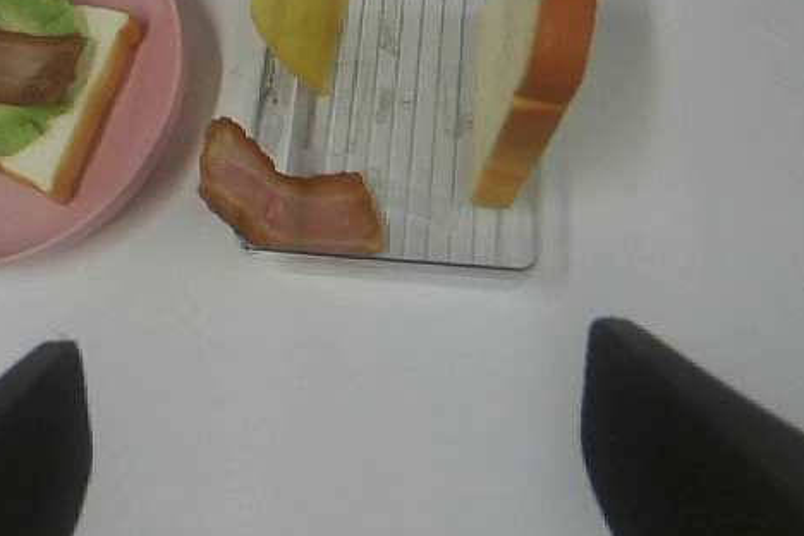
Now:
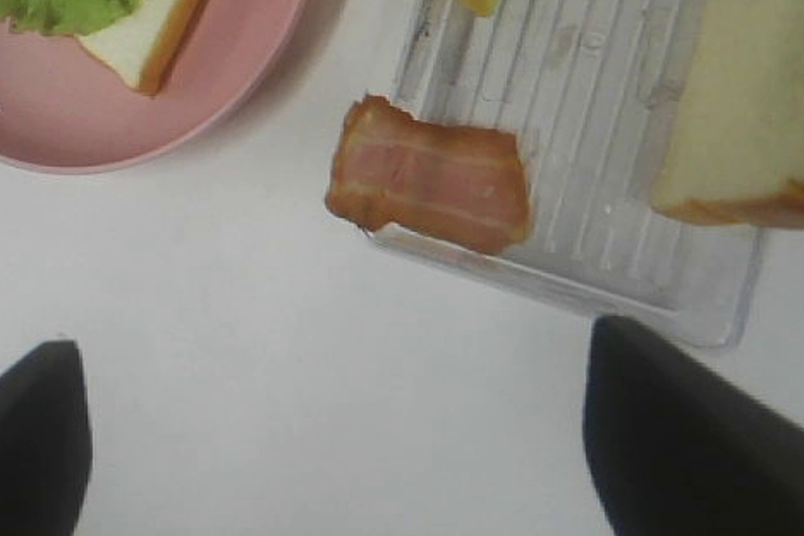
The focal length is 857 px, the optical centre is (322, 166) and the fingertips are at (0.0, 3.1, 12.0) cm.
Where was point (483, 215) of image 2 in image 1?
[346, 238]
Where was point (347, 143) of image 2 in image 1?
[210, 151]
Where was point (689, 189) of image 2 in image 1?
[481, 163]
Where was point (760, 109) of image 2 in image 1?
[498, 74]
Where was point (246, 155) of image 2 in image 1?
[147, 236]
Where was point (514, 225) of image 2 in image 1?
[370, 239]
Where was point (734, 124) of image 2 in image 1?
[491, 98]
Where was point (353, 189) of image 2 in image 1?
[222, 193]
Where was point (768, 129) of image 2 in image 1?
[502, 80]
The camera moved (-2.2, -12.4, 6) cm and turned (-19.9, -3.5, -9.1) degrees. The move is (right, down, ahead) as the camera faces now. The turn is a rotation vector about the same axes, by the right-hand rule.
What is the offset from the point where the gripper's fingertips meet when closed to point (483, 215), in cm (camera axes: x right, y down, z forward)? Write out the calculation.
In image 1: (346, 238)
Lens distortion: small
Corrected for the turn = (346, 238) rotated by (19.9, 3.5, 9.1) degrees = (413, -57)
Parallax in y = -57 - 215 = -272 px
Pixels from centre = -57 - 166 = -223 px
Depth = (focal length * move down - pixels from centre * move ahead) / parallax = (857 * (-12.4) - (-223) * 6) / (-272) = (-10626.8 - (-1338)) / (-272) = -9288.8 / (-272) = 34.1 cm
Right of the camera = (x - centre x) * depth / focal length = (483 - 322) * 34.1 / 857 = 6.4 cm
Down from the camera = (y - centre y) * depth / focal length = (215 - 166) * 34.1 / 857 = 1.9 cm
From the fingertips = (right, down, depth) - fingertips = (6.4, 1.9, 34.1) - (0.0, 3.1, 12.0) = (6.4, -1.2, 22.1) cm
Would the fingertips close on that exact spot? no
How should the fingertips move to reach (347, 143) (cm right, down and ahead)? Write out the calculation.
In image 1: (210, 151)
Lens distortion: small
Corrected for the turn = (210, 151) rotated by (19.9, 3.5, 9.1) degrees = (286, -174)
Parallax in y = -174 - 143 = -317 px
Pixels from centre = -174 - 166 = -340 px
Depth = (focal length * move down - pixels from centre * move ahead) / parallax = (857 * (-12.4) - (-340) * 6) / (-317) = (-10626.8 - (-2040)) / (-317) = -8586.8 / (-317) = 27.1 cm
Right of the camera = (x - centre x) * depth / focal length = (347 - 322) * 27.1 / 857 = 0.8 cm
Down from the camera = (y - centre y) * depth / focal length = (143 - 166) * 27.1 / 857 = -0.7 cm
From the fingertips = (right, down, depth) - fingertips = (0.8, -0.7, 27.1) - (0.0, 3.1, 12.0) = (0.8, -3.8, 15.1) cm
Would the fingertips close on that exact spot? no
